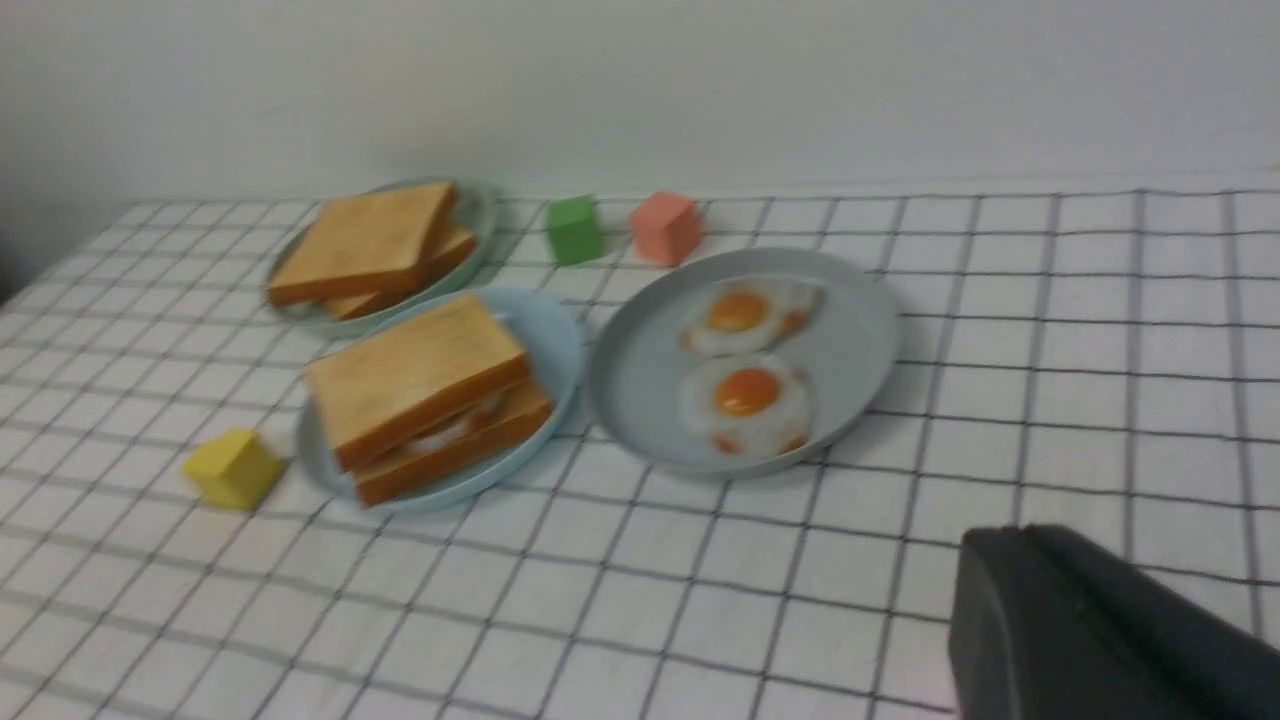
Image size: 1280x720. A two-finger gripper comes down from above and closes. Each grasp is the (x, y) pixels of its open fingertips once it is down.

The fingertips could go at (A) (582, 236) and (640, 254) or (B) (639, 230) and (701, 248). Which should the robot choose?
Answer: B

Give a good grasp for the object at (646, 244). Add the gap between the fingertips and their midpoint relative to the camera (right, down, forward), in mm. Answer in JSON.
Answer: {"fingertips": [[637, 272], [701, 208]], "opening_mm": 78, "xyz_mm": [8, -98, 645]}

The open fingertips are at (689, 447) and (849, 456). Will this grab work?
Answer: No

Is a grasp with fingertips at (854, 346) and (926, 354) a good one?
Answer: Yes

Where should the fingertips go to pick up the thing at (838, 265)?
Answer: [[679, 366], [817, 378]]

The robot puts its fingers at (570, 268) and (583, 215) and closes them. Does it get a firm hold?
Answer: Yes

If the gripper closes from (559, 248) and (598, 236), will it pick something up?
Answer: No

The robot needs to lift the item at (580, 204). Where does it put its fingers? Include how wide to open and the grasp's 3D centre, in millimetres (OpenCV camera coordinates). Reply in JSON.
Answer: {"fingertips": [[526, 258], [631, 227]], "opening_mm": 82, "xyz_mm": [-59, -99, 670]}

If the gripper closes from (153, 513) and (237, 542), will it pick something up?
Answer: No

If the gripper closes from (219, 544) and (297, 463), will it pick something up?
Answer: No

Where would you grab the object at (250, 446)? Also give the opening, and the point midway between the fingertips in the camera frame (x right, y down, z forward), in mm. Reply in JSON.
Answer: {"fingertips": [[192, 513], [288, 442]], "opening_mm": 69, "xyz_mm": [-263, 63, 574]}

